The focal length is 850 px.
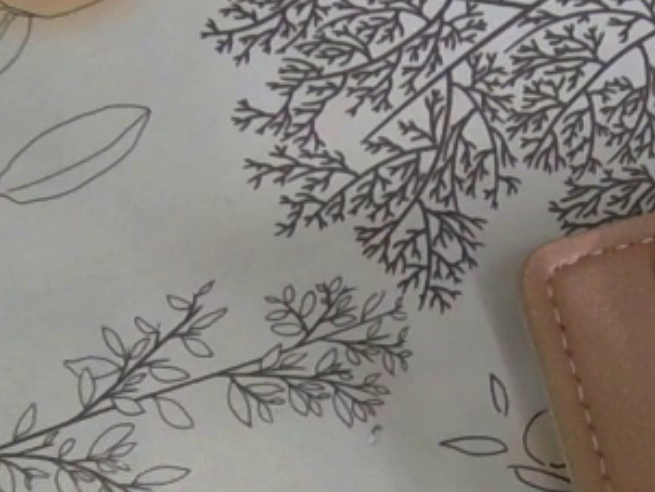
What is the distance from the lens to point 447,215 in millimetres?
104

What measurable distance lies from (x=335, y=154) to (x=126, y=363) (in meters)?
0.04

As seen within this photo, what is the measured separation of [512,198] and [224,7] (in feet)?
0.14

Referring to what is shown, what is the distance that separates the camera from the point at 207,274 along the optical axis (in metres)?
0.11

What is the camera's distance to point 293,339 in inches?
4.06

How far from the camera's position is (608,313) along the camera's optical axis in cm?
9.8

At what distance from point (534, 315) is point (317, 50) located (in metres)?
0.04

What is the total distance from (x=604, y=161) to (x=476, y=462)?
0.04 meters

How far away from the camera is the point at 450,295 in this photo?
10.2cm

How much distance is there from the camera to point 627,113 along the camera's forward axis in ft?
0.34

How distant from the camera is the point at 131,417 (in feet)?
0.34

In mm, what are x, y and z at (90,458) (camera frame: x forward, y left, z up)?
(103, 28, -26)

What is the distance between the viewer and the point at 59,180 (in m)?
0.11

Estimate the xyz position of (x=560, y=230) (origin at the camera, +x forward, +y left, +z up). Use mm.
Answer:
(102, -29, 2)

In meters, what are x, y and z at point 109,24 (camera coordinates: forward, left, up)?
(0.112, 0.026, 0.027)

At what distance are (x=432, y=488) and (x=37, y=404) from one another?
0.05 meters

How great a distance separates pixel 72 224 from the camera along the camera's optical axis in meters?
0.11
